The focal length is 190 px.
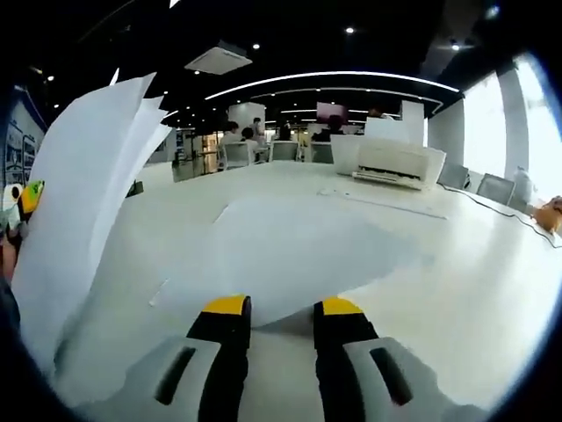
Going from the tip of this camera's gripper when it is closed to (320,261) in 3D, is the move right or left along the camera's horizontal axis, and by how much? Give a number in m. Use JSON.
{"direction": "right", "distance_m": 0.026}

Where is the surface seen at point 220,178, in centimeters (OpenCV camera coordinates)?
(-20.3, -11.8, 58.9)

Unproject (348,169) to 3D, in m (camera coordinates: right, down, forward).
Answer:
(0.245, -0.162, 0.638)

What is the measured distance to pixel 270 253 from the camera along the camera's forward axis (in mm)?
182

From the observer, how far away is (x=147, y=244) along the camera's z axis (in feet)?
0.598

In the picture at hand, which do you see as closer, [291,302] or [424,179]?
[291,302]

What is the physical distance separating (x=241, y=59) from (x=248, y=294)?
356.4 cm

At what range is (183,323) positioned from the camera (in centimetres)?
9.4

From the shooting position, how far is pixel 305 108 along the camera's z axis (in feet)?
16.933

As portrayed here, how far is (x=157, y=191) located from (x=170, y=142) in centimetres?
482.4

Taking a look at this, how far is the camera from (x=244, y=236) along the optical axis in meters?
0.213

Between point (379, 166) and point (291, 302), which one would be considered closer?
point (291, 302)

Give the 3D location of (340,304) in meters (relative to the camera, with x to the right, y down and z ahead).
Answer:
(0.033, 0.051, 0.091)

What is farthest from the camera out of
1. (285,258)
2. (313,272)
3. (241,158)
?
(241,158)

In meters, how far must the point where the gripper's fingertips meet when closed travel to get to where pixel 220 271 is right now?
0.069

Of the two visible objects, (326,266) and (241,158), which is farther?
(241,158)

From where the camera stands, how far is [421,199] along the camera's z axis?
1.260 ft

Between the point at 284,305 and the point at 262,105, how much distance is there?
6430 millimetres

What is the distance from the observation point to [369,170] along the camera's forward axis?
61.6cm

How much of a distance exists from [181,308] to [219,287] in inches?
1.40

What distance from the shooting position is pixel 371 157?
0.580m

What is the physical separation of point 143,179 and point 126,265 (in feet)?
5.781

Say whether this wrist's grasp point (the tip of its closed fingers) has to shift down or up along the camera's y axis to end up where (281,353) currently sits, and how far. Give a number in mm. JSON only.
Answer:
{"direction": "down", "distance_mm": 22}

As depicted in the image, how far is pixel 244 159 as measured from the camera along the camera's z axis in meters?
2.753

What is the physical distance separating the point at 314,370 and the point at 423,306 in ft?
0.321

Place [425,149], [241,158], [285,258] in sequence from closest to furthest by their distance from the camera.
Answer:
[285,258]
[425,149]
[241,158]

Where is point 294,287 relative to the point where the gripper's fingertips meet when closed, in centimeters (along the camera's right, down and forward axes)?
(-0.1, 0.2, 0.7)
